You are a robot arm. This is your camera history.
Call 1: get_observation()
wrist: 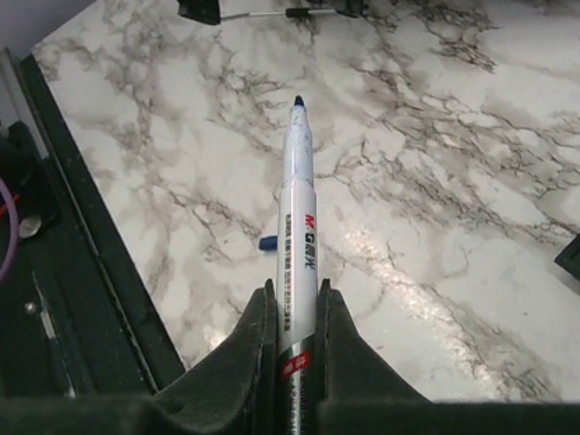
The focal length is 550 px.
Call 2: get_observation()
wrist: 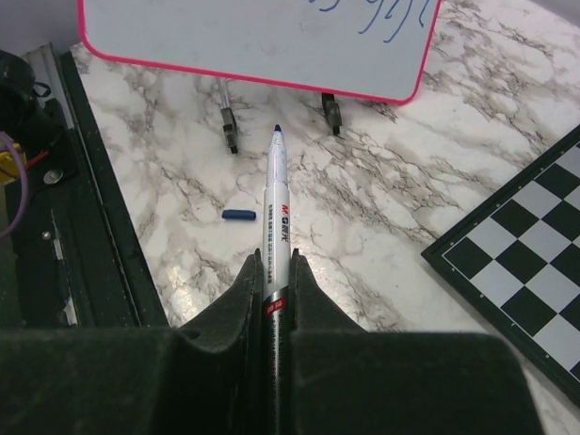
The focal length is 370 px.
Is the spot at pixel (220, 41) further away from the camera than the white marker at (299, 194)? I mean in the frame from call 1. Yes.
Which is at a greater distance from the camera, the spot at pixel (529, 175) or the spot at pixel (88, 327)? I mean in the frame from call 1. The more distant is the spot at pixel (88, 327).
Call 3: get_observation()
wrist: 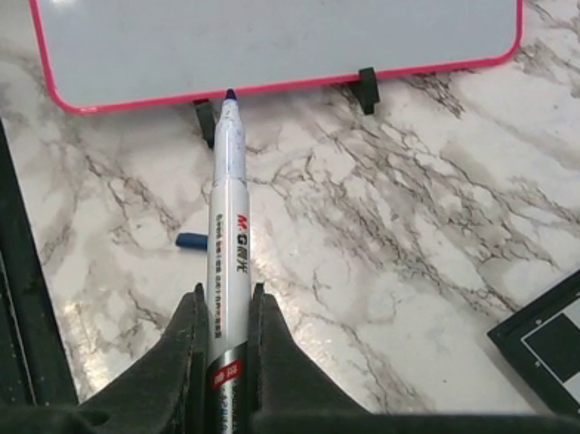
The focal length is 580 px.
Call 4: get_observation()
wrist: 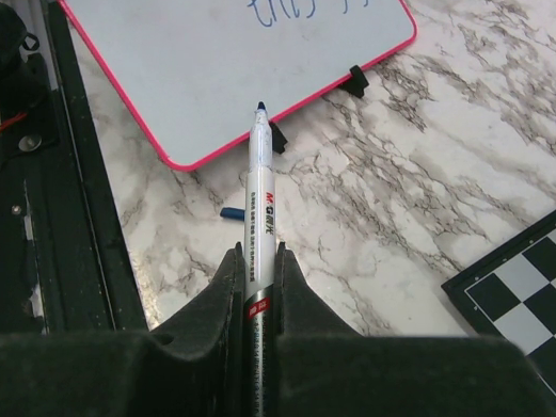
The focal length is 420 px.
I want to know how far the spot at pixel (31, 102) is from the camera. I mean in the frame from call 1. I'd estimate 75.4 cm.
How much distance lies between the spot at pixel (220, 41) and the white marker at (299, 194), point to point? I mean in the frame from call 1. 57.0 cm or so.
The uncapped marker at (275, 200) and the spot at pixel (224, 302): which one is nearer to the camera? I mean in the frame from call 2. The spot at pixel (224, 302), by the look of it.
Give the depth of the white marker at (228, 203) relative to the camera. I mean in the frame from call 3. Close to 14.0 cm.
